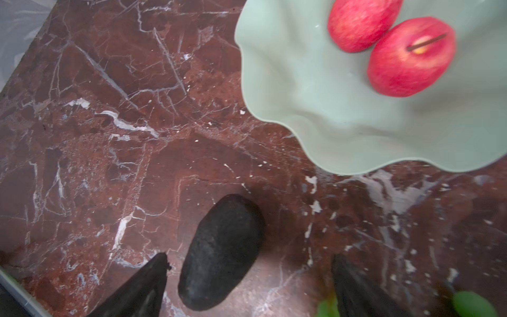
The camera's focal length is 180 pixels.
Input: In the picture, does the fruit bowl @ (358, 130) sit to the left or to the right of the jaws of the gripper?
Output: Right.
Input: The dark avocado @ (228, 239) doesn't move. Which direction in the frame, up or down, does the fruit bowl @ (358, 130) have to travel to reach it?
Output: Down.
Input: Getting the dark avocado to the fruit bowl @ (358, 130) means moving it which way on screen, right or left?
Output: Right.
